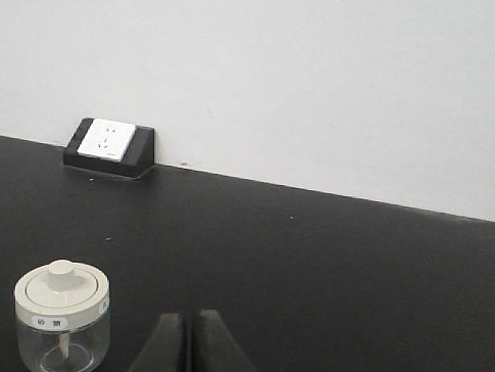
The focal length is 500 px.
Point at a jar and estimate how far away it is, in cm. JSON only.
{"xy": [63, 295], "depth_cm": 42.8}
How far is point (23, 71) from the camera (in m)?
0.981
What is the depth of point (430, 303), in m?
0.595
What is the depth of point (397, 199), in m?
0.839
